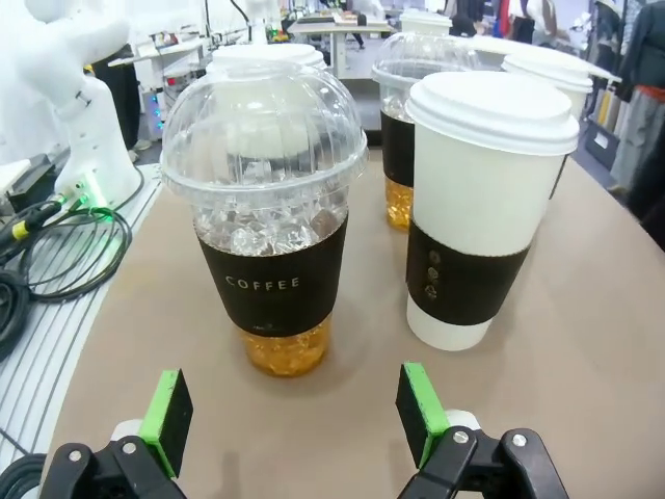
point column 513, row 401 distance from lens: 21.0 centimetres
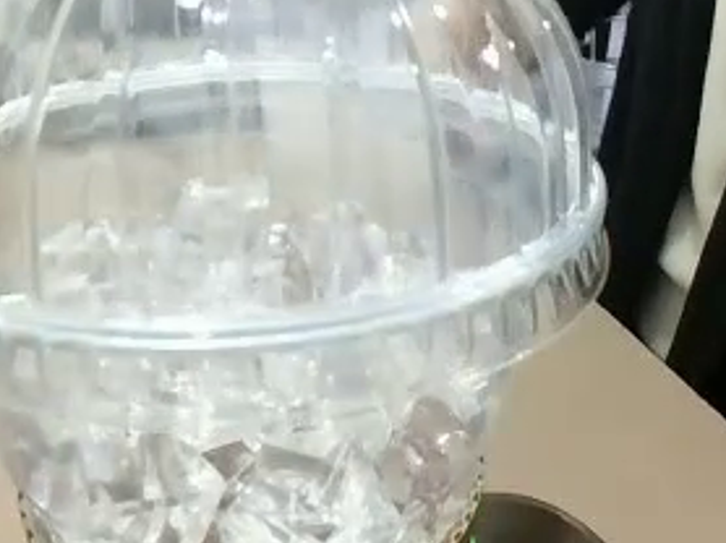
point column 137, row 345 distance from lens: 7.2 centimetres
